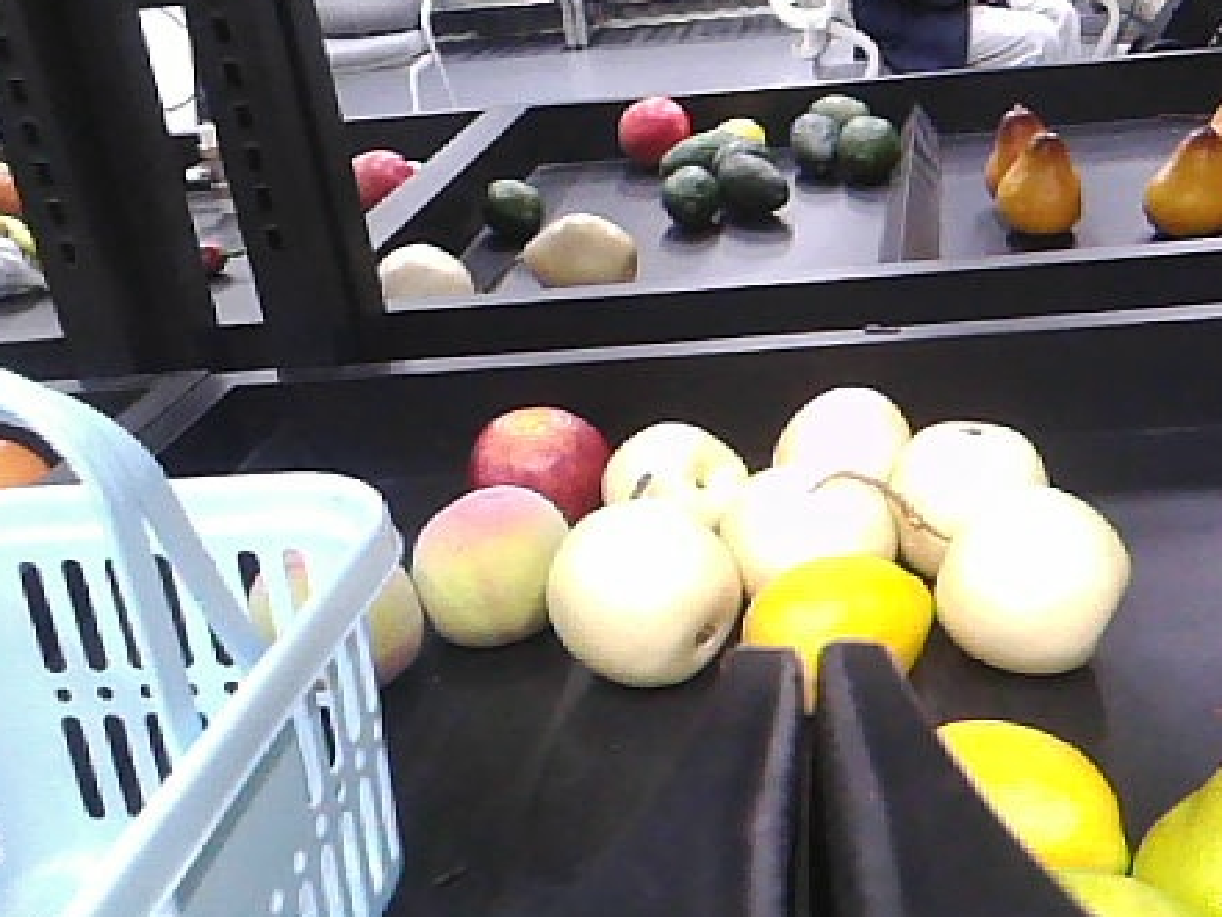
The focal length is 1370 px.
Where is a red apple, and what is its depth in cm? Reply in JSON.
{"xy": [652, 120], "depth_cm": 150.3}
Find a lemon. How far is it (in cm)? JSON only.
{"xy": [1054, 799], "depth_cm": 44.9}
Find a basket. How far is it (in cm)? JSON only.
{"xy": [159, 854], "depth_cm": 31.9}
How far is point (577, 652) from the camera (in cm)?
61.0
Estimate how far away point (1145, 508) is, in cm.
73.8
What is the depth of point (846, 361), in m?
0.817
